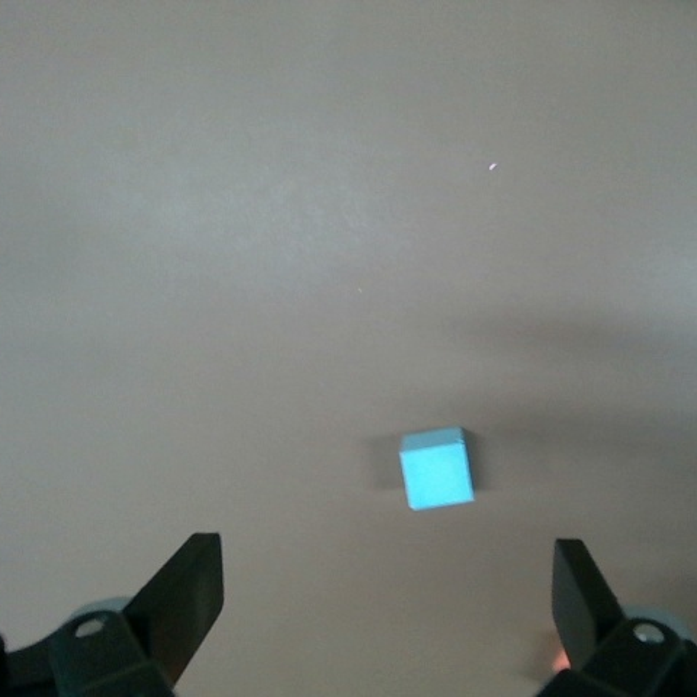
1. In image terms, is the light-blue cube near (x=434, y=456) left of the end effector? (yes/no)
no
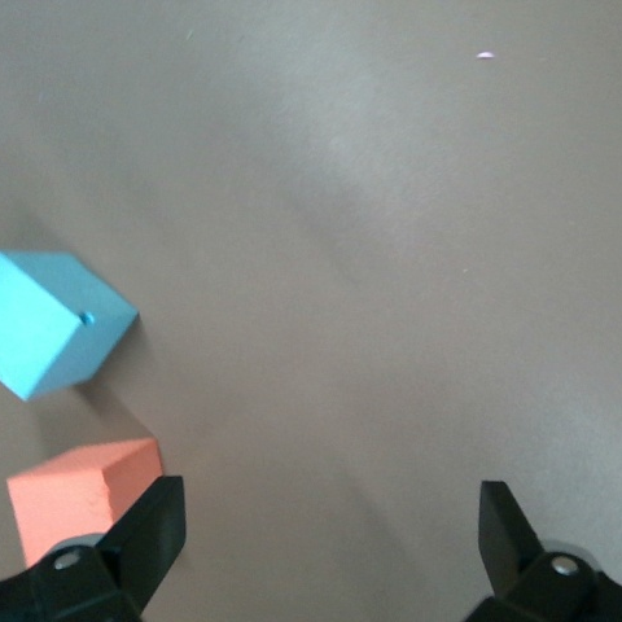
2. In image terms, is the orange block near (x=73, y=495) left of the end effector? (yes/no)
yes
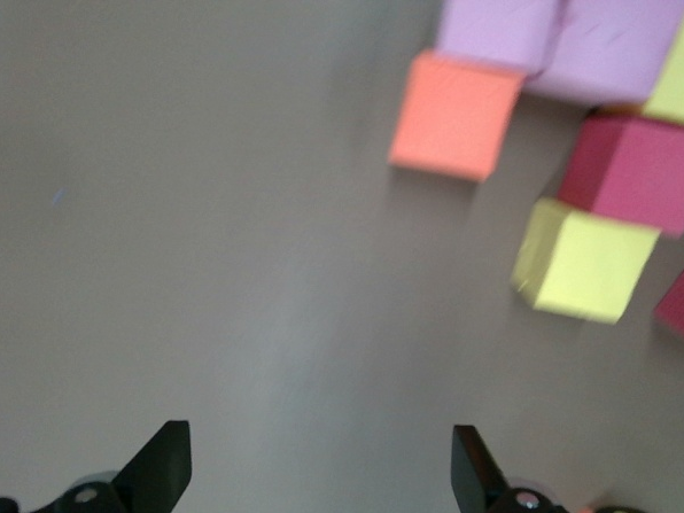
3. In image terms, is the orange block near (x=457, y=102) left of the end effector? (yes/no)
no
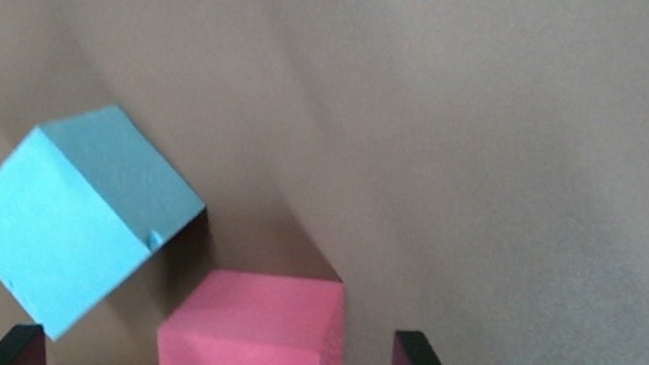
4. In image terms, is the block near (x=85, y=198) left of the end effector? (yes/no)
yes
